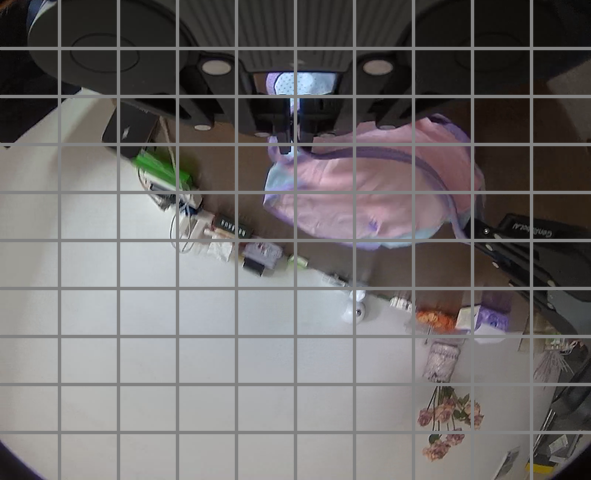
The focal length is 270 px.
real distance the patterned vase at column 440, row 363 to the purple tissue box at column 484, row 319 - 40 cm
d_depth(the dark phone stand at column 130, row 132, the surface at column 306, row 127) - 19 cm
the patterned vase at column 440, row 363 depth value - 82 cm
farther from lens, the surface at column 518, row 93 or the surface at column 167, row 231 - The surface at column 167, row 231
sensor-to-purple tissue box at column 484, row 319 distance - 55 cm
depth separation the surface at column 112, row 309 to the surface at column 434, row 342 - 26 cm
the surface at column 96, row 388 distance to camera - 52 cm
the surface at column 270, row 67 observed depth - 6 cm
